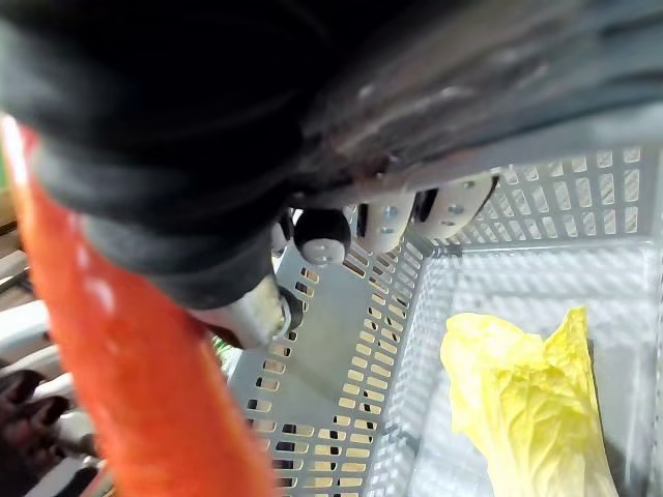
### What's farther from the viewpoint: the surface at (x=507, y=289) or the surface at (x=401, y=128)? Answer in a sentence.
The surface at (x=507, y=289) is deeper.

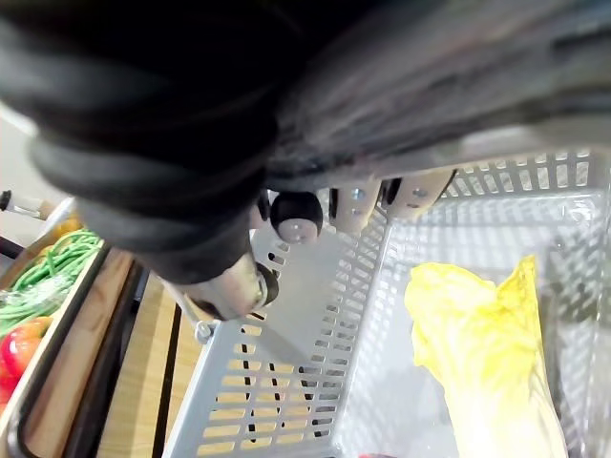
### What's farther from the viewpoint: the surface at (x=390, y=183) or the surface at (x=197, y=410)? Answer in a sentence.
The surface at (x=197, y=410) is deeper.

